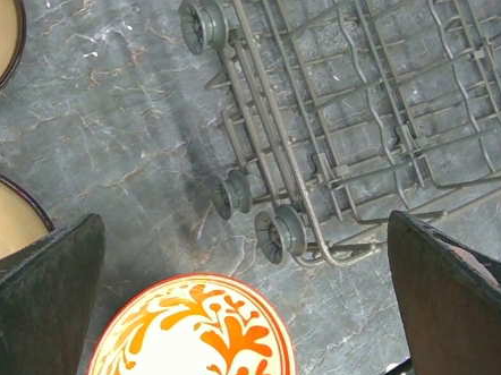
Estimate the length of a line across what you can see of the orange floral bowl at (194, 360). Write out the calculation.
True size ≈ 10.9 cm
Edge pixels: (94, 354), (293, 354)
Apparent size = 293 − 94 = 199 px
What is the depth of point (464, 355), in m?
0.096
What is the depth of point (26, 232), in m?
0.242
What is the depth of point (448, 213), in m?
0.383
